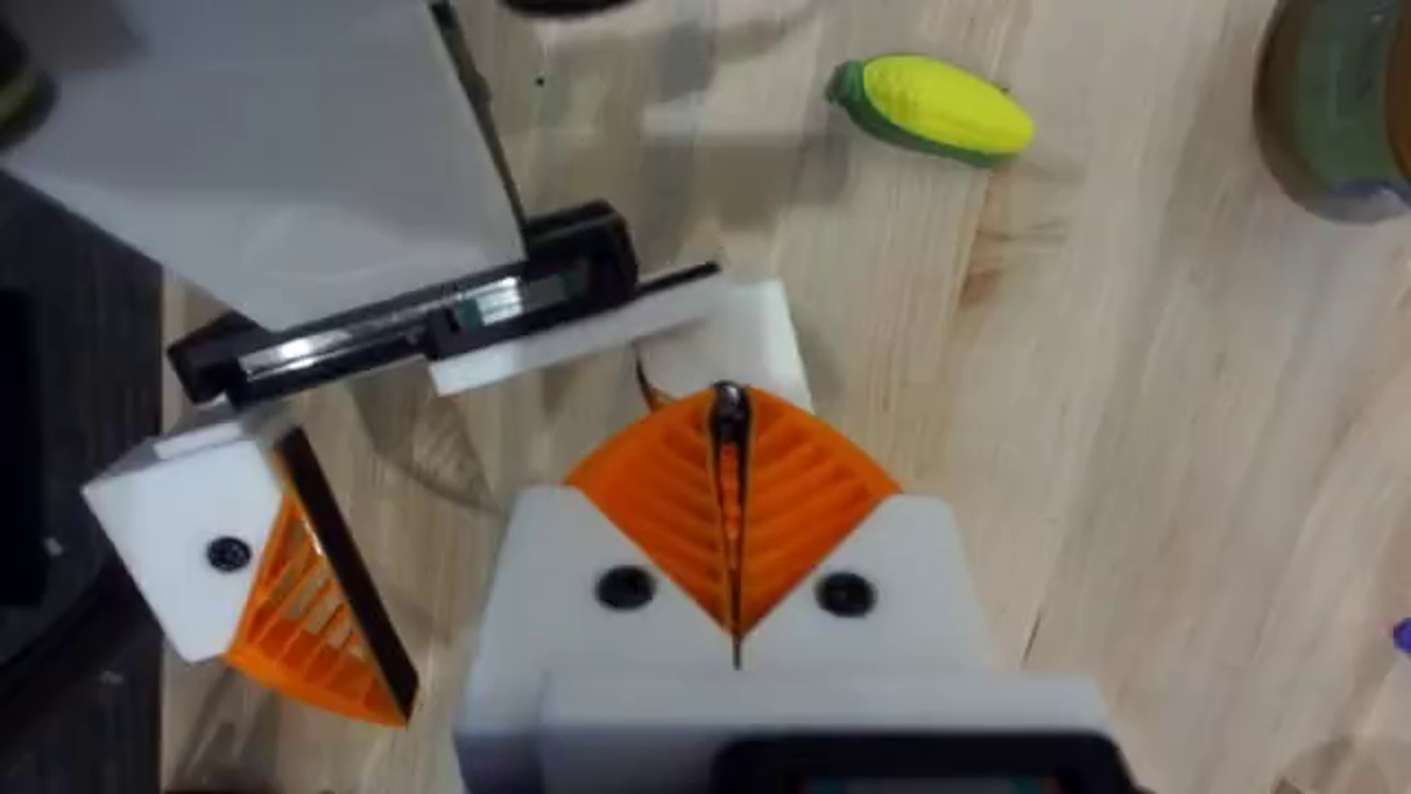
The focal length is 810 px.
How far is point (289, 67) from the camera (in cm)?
10.1
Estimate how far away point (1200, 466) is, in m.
0.431
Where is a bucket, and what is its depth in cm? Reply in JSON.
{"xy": [1345, 100], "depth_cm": 32.9}
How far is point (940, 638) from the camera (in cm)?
11.8
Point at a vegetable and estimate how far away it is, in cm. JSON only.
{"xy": [938, 102], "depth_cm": 33.7}
